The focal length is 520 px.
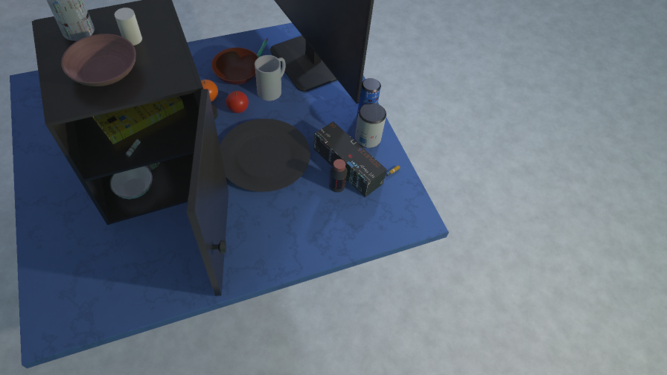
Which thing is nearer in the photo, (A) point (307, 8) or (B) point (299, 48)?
(A) point (307, 8)

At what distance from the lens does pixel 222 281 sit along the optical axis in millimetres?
1192

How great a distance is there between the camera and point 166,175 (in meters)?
1.344

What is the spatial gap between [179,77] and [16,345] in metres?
1.291

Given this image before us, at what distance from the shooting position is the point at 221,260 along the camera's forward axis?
1183 millimetres

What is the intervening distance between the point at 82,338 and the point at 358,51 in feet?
2.990

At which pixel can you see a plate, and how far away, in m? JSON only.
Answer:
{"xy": [264, 155], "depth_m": 1.404}

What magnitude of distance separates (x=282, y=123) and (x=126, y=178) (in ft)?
1.434

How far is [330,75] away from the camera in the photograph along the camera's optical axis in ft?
5.177

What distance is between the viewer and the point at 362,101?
4.680 ft

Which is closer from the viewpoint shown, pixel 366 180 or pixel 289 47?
pixel 366 180

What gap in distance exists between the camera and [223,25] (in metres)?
2.708

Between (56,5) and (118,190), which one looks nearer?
(56,5)

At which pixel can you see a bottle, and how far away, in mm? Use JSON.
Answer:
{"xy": [338, 176], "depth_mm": 1298}

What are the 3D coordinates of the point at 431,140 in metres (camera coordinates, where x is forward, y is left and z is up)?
(2.360, -0.445, 0.212)

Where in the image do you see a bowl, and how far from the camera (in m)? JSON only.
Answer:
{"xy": [132, 182], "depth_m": 1.320}

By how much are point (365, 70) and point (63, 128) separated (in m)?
1.750

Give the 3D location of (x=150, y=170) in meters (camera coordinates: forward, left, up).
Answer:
(1.341, 0.472, 0.045)

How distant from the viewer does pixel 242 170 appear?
53.89 inches

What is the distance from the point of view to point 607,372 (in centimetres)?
182.3
